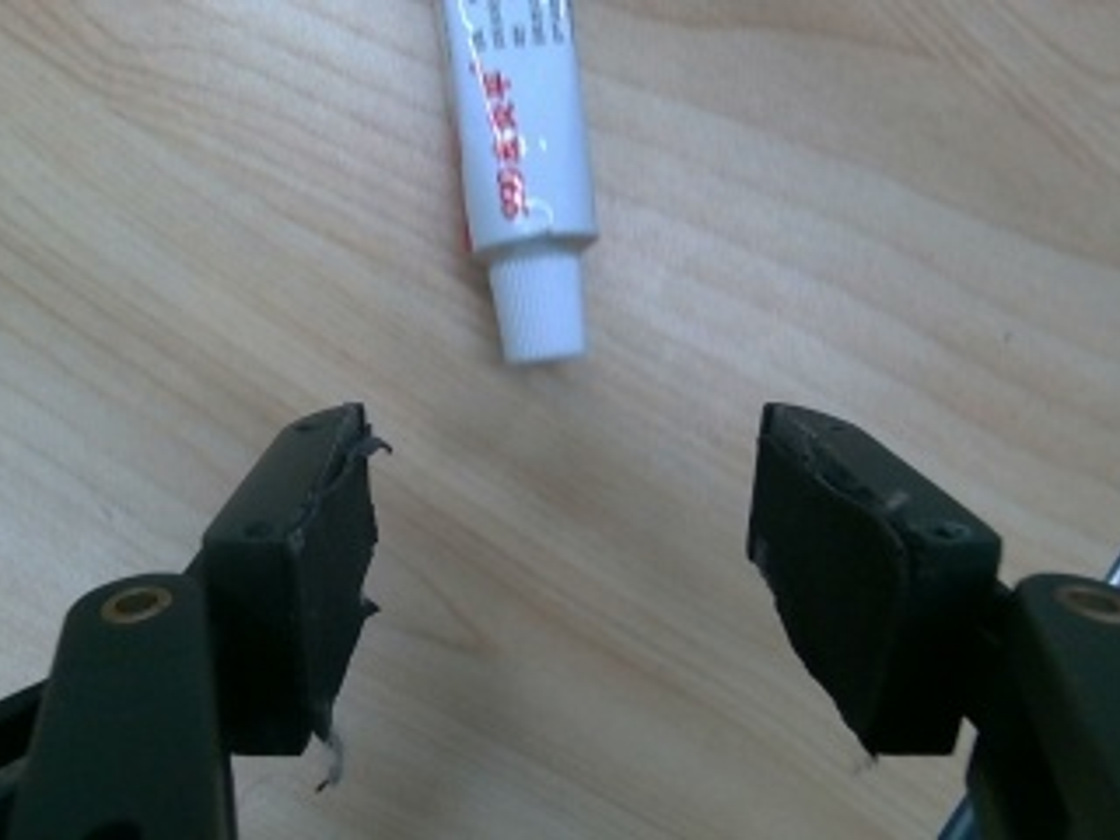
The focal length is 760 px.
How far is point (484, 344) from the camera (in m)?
0.134
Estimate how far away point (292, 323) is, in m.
0.130
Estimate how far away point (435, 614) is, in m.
0.137
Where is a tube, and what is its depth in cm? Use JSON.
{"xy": [505, 36], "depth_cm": 11.1}
